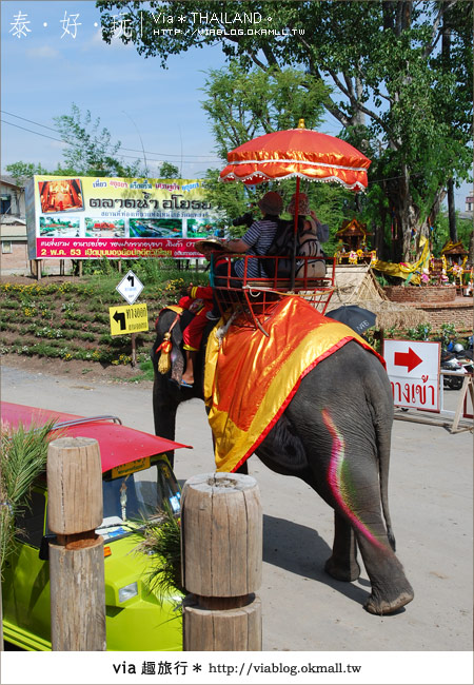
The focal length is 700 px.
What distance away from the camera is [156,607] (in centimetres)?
388

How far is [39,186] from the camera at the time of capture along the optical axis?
65.7 ft

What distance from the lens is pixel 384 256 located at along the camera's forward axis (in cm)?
2280

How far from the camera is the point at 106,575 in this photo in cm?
396

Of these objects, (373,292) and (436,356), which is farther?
(373,292)

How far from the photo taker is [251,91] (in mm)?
16219

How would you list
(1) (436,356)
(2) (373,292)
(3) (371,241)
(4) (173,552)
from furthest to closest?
1. (3) (371,241)
2. (2) (373,292)
3. (1) (436,356)
4. (4) (173,552)

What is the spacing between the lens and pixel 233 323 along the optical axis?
5.75 m

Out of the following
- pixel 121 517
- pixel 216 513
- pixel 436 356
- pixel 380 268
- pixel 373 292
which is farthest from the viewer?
pixel 380 268

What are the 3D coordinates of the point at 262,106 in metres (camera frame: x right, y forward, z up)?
(0.61, 16.53, 5.52)

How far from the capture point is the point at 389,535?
200 inches

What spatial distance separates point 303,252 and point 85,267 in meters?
17.4

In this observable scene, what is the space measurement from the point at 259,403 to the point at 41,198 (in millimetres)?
16485

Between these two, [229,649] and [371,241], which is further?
[371,241]

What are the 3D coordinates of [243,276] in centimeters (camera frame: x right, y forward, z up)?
(5, 555, 52)

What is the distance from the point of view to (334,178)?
5309mm

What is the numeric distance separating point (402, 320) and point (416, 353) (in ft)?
13.6

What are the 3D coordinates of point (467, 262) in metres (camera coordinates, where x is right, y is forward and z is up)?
(7.27, 22.28, 2.51)

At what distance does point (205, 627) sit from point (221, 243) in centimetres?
384

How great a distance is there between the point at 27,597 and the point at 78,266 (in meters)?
19.0

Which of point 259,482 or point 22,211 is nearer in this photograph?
point 259,482

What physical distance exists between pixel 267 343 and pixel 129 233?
52.6 feet

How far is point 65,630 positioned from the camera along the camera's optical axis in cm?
273
